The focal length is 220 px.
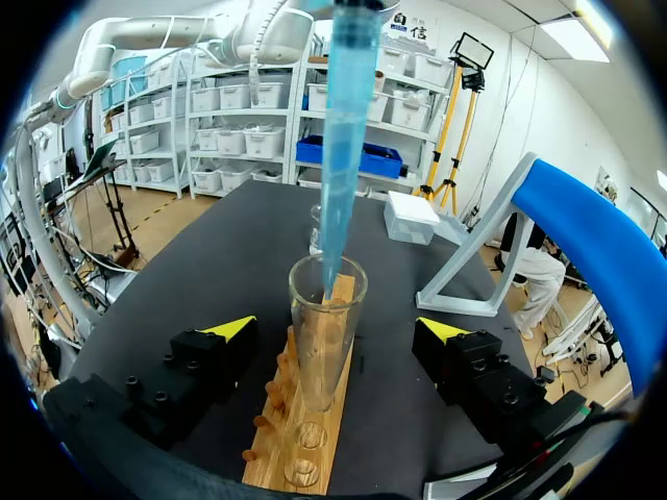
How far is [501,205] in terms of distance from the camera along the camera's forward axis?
208 mm

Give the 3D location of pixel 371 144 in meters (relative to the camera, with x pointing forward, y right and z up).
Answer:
(2.050, 0.339, 1.000)

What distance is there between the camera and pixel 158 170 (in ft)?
6.418

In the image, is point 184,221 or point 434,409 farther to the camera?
point 184,221

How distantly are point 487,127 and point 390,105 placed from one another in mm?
1226

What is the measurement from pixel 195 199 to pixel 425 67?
254.4cm

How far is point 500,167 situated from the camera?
6.220 ft

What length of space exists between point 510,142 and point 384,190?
5.417 feet

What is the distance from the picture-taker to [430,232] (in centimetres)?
45.6

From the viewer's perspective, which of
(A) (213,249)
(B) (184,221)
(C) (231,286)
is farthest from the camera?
(B) (184,221)

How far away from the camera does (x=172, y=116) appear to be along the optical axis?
146.5cm

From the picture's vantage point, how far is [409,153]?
205.5 centimetres

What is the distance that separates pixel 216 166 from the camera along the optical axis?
2.154 meters

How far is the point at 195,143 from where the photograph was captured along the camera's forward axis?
204.3cm

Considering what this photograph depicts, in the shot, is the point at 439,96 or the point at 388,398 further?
the point at 439,96

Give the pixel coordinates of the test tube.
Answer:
[322, 303]

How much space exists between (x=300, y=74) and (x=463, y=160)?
5.898 feet

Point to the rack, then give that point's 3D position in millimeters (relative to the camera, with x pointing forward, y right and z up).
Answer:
[314,427], at (108, -16, -123)

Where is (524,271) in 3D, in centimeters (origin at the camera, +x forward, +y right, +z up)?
(104.8, 122.7, -18.5)
